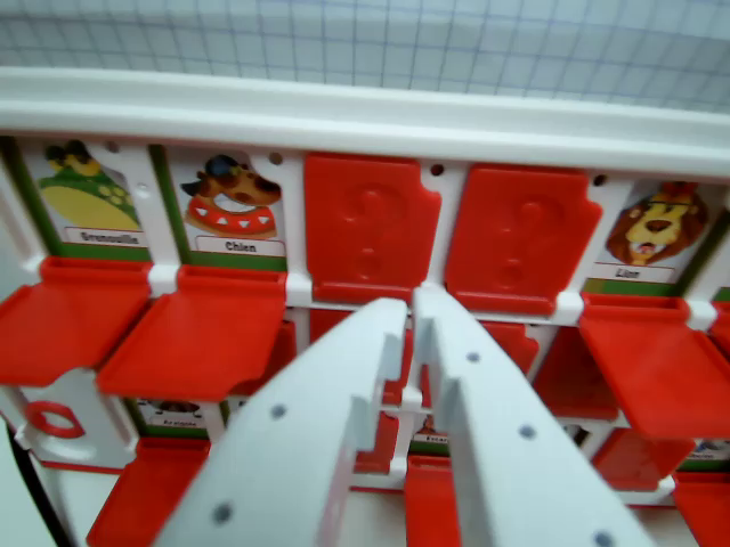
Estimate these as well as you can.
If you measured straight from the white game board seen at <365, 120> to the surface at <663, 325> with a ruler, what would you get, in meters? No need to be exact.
0.08
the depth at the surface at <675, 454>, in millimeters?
126
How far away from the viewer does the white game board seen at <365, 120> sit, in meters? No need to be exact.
0.07
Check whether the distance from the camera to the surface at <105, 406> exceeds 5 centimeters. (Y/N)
Y
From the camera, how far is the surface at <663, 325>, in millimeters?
91
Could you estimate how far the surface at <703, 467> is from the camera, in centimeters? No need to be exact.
14
